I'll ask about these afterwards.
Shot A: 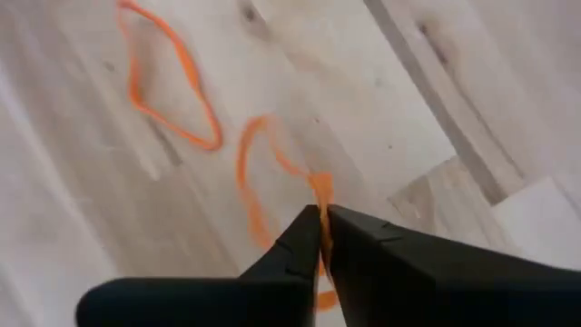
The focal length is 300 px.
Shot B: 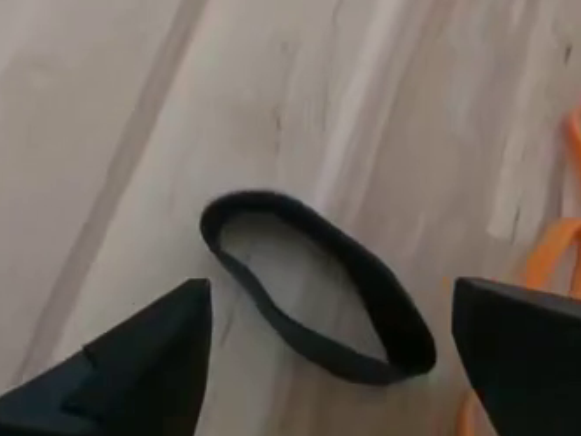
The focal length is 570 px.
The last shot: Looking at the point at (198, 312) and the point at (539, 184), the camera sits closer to the point at (198, 312).
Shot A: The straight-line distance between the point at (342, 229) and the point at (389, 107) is 8.1 centimeters.
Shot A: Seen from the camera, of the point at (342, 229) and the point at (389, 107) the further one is the point at (389, 107).
